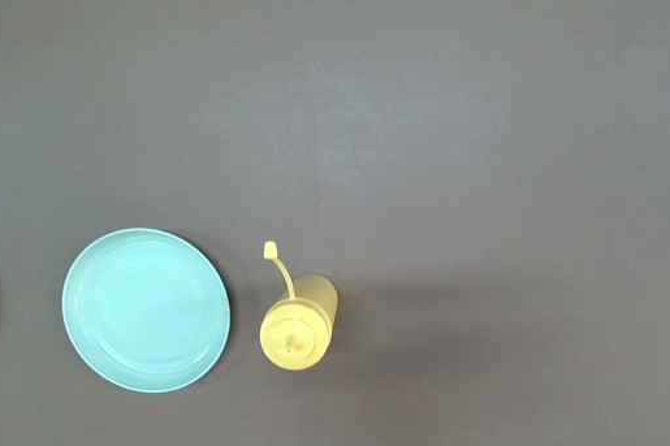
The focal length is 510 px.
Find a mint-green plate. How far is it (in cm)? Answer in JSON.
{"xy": [145, 299], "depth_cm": 60.1}
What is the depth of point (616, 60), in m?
0.552
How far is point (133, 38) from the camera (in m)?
0.553
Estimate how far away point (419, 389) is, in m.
0.627
